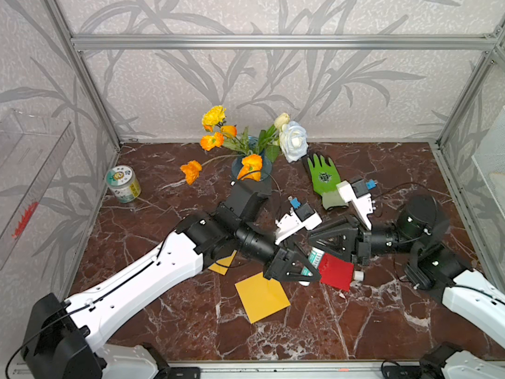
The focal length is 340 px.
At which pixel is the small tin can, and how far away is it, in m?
(122, 179), 1.015 m
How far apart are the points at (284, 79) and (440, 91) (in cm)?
51.3
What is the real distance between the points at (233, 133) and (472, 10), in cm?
72.0
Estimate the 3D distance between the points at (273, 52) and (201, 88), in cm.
26.2
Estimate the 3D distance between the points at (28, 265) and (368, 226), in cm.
79.9
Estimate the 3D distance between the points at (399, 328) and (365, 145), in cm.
62.2
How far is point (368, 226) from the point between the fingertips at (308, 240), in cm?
11.1
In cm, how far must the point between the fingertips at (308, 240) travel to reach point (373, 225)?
11.9
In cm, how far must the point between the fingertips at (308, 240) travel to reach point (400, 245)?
16.1
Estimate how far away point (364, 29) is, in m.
0.961
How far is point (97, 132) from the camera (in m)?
1.154
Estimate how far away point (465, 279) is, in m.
0.539
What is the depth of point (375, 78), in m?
1.087
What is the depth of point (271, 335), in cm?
82.2
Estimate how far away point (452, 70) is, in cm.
106.1
